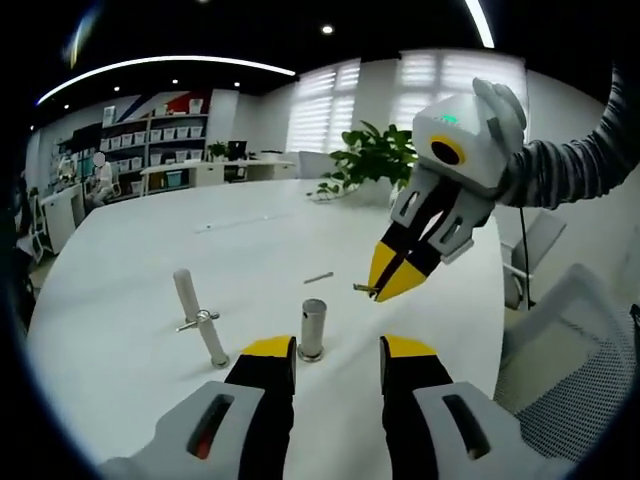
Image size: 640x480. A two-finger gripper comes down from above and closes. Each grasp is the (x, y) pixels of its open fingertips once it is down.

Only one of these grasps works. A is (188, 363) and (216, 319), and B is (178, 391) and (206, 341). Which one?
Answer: A

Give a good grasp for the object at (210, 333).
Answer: [[163, 347], [248, 332]]

